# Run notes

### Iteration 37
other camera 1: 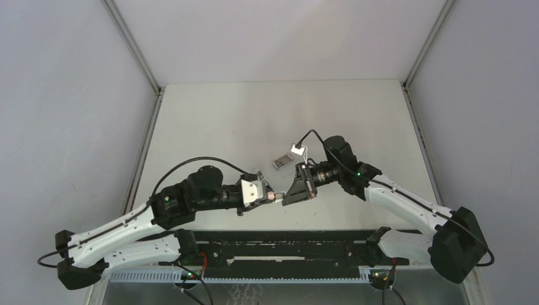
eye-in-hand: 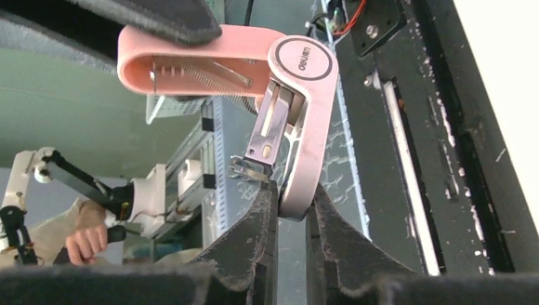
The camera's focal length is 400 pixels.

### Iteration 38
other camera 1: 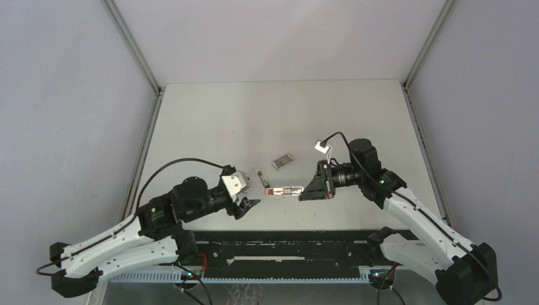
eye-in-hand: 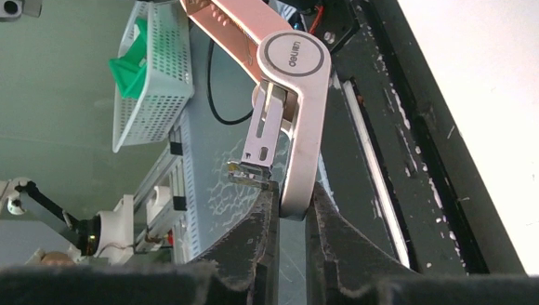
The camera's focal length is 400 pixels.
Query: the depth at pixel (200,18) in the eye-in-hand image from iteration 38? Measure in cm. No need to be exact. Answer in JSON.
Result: {"value_cm": 17}
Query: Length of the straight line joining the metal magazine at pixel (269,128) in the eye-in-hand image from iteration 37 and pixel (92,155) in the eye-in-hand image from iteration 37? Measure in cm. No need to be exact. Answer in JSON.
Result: {"value_cm": 197}
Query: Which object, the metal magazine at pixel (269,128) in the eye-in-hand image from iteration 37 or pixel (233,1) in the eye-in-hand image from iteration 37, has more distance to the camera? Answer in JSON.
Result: {"value": "pixel (233,1) in the eye-in-hand image from iteration 37"}
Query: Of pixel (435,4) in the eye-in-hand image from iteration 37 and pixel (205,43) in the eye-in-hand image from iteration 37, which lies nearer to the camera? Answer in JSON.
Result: {"value": "pixel (205,43) in the eye-in-hand image from iteration 37"}
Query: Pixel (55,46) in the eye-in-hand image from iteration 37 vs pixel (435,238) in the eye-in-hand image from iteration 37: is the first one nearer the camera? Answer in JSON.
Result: {"value": true}
